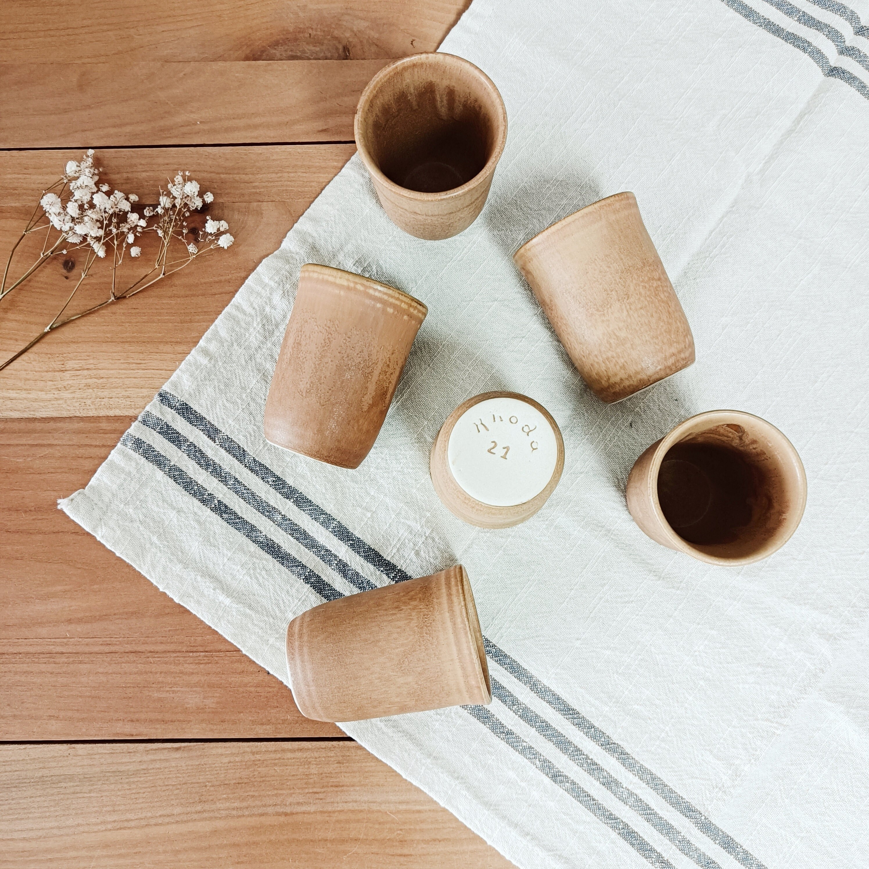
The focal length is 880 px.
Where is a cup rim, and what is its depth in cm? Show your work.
Location: (712, 422)
Endpoints: (680, 422), (776, 549)
Apparent size = sqrt((776 - 680)^2 + (549 - 422)^2) = 159 px
Physical size ≈ 7.7 cm
Distance = focal length * physical size / apparent size = 880 * 7.7 / 159 = 42.6 cm
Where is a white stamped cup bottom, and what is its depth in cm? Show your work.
Location: (497, 459)
Endpoints: (455, 514), (537, 403)
Apparent size = sqrt((537 - 455)^2 + (514 - 403)^2) = 138 px
Physical size ≈ 6.8 cm
Distance = focal length * physical size / apparent size = 880 * 6.8 / 138 = 43.4 cm
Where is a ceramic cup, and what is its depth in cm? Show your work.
Location: (609, 297)
Endpoints: (569, 217), (651, 384)
Apparent size = sqrt((651 - 569)^2 + (384 - 217)^2) = 186 px
Physical size ≈ 9.3 cm
Distance = focal length * physical size / apparent size = 880 * 9.3 / 186 = 44.0 cm
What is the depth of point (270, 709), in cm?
49.5
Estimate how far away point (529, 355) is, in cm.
49.8
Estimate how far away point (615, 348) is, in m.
0.45
